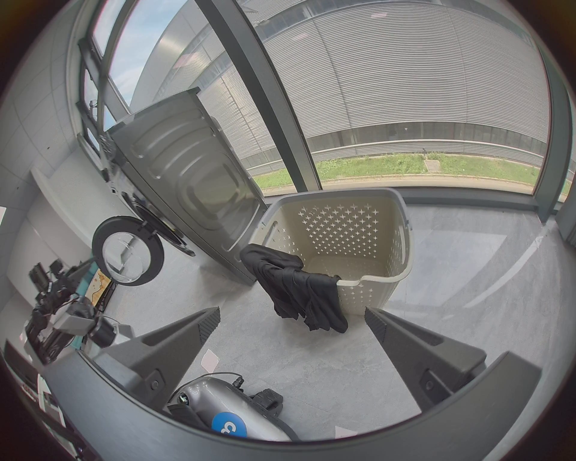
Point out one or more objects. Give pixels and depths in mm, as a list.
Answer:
- black garment (300, 290): 331 mm
- grey washing machine (187, 168): 445 mm
- beige laundry basket (396, 241): 355 mm

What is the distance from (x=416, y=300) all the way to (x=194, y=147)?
941 mm

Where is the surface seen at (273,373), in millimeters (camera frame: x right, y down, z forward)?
(-55, 528, 446)

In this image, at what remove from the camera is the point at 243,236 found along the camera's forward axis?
68.0 cm

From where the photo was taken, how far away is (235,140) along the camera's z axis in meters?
0.85

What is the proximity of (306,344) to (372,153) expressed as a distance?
0.87 metres

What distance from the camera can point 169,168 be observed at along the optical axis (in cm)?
39.3

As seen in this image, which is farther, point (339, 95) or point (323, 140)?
point (323, 140)

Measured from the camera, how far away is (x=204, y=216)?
1.694 feet

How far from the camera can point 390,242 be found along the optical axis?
16.64 inches

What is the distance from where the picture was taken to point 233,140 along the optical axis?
85.0cm

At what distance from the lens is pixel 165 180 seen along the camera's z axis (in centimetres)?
38.9

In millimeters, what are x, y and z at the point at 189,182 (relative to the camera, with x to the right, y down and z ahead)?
(-332, -160, 457)

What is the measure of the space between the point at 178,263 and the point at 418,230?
1728mm

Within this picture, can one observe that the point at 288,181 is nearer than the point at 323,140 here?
No

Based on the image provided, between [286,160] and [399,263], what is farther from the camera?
[286,160]

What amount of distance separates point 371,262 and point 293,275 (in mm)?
406

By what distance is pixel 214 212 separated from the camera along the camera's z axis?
1.800 ft
